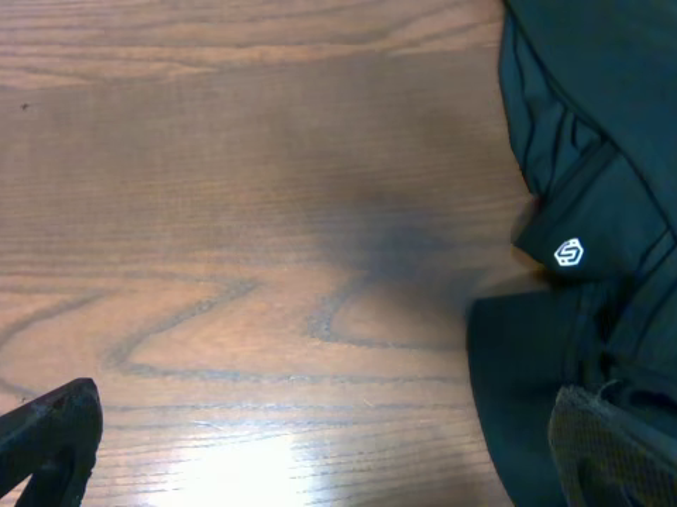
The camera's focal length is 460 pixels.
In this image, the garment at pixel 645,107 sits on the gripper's right.
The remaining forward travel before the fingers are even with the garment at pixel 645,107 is 222 mm.
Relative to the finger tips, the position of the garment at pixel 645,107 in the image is higher.
